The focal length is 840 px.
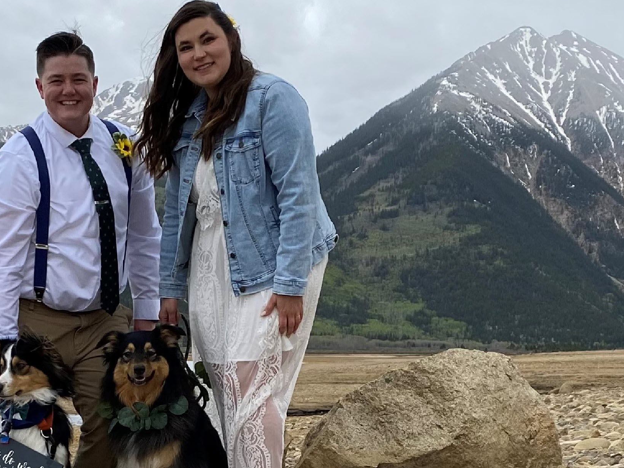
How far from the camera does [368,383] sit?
564cm

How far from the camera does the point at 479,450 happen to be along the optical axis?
5.15m

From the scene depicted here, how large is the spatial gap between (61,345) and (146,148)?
1.22 m

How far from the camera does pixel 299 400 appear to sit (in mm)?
19074

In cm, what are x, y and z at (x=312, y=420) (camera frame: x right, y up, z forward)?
(1, -286, 1289)

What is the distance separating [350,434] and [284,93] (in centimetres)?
218

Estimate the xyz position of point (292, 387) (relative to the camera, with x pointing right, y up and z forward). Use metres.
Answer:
(-0.11, -0.85, 4.64)

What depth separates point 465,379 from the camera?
17.8ft

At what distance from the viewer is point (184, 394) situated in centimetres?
468

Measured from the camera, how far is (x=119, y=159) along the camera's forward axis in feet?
15.8

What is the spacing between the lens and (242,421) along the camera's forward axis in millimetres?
4473

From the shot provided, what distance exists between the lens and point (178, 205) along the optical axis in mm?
4672

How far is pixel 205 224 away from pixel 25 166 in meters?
1.02

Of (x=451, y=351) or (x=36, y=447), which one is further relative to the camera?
(x=451, y=351)

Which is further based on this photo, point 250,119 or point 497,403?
point 497,403

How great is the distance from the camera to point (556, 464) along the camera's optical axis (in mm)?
5543

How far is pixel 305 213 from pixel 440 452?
71.1 inches

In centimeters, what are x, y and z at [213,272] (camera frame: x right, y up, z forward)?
(-54, -21, 459)

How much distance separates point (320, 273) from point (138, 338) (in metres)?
1.05

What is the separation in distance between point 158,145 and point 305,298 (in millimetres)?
1201
